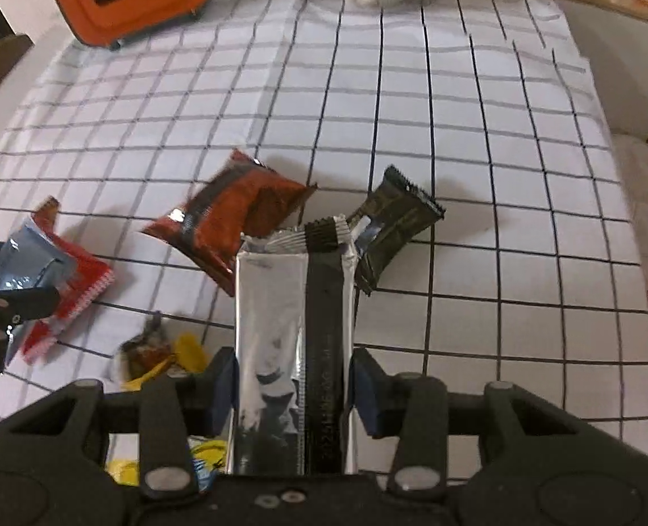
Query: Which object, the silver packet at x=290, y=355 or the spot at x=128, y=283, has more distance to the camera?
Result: spot at x=128, y=283
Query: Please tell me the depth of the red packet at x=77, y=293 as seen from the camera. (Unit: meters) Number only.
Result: 0.276
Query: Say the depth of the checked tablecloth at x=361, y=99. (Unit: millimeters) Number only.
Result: 355
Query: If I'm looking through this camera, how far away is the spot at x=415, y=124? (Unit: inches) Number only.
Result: 13.2
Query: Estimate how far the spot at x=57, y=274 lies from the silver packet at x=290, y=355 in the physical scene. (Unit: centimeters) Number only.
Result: 14.8
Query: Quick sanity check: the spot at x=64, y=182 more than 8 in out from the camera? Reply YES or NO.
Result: YES.
